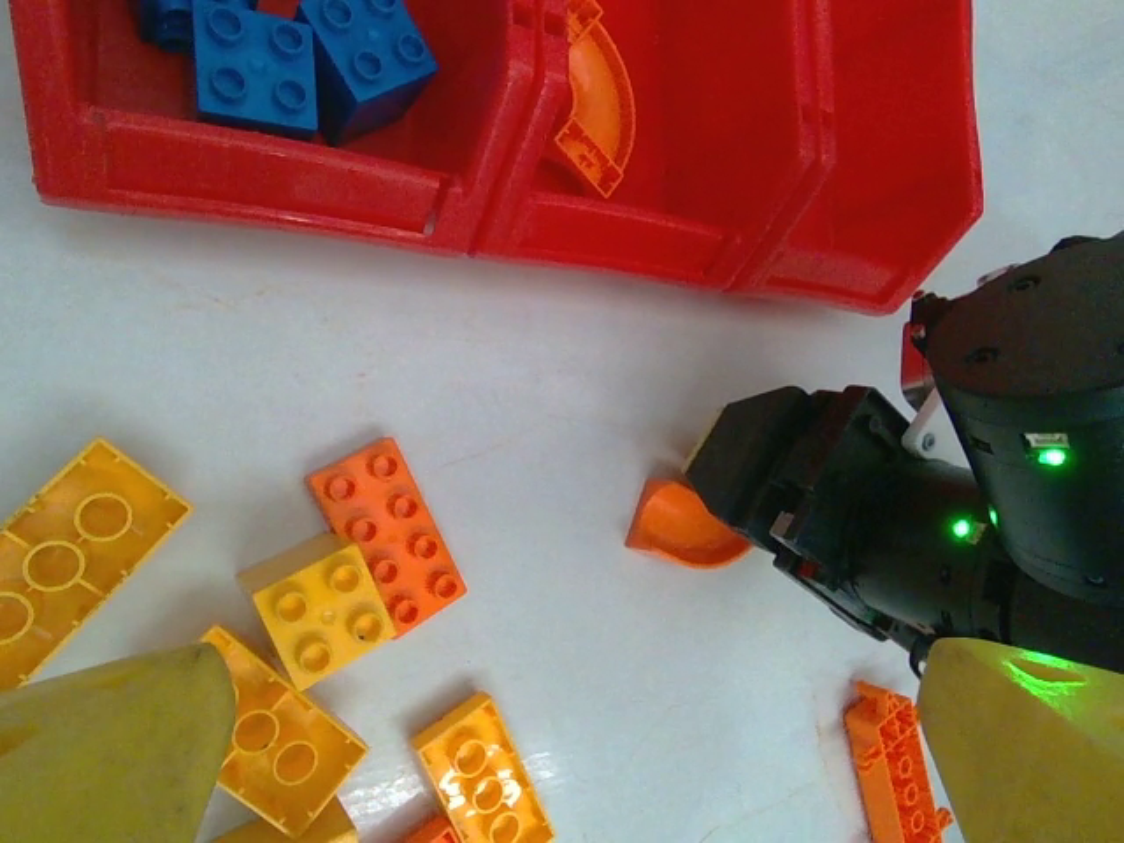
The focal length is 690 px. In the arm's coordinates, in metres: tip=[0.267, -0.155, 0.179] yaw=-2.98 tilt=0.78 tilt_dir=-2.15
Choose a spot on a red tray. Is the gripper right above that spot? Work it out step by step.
Red tray: pixel (703, 211)
Spot straight below the gripper: (336, 580)
Gap right in the image: about 0.153 m
Gap up in the image: about 0.142 m
Image right, in the arm's axes = (cos(yaw), sin(yaw)) = (cos(-2.98), sin(-2.98)) = (-0.987, -0.161)
Image up, in the arm's axes = (-sin(yaw), cos(yaw)) = (0.161, -0.987)
Move = gap right * image right + gap up * image up = 0.153 * (-0.987, -0.161) + 0.142 * (0.161, -0.987) = (-0.128, -0.165) m
New position = tip + move = (0.267, -0.155) + (-0.128, -0.165) = (0.139, -0.320) m
Distance to move = sqrt((-0.128)^2 + (-0.165)^2) = 0.209 m
Lined up (within 0.02 m)? 0.209 >= 0.02, so no
